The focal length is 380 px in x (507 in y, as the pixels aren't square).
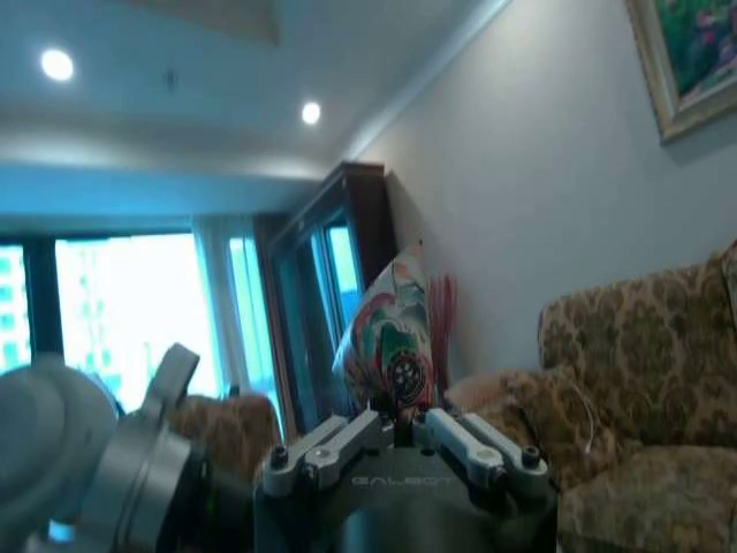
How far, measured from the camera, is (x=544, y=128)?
81.98 inches

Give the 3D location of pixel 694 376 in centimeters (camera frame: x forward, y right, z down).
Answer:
(136.8, 119.2, 25.5)

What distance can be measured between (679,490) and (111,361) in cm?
390.8

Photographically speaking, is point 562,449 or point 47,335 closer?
point 562,449

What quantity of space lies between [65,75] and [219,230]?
1.80m

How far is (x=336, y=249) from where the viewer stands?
3298 millimetres

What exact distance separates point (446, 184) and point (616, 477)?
1.74m

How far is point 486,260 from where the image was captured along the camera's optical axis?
2.42 m

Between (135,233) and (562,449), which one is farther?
(135,233)

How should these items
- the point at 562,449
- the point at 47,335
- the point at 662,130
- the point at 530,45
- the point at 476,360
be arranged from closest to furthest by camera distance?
the point at 562,449
the point at 662,130
the point at 530,45
the point at 476,360
the point at 47,335

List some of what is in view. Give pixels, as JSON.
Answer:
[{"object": "colourful snack wrapper", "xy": [393, 346]}]

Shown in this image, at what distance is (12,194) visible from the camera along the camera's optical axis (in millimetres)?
2525

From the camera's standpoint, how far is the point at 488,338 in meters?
2.44

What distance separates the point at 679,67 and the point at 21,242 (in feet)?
14.70

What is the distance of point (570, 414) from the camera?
4.713ft

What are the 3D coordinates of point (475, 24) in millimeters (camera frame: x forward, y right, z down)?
(2383, 660, -1245)

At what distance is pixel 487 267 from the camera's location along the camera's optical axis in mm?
2420

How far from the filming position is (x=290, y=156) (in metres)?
3.39
